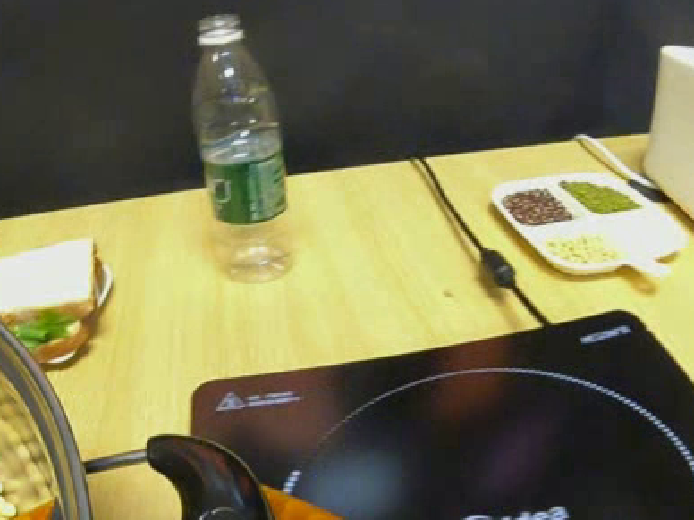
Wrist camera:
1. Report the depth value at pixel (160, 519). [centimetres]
Around 25.7 centimetres.
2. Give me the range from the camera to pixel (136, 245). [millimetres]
Around 522 millimetres.
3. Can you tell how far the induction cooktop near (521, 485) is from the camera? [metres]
Around 0.234 metres.
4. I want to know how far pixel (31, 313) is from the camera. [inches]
Around 14.5 inches.
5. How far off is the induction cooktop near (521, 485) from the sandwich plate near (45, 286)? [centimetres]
Around 36.4 centimetres.
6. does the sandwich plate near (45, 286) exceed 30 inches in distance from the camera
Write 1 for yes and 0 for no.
0
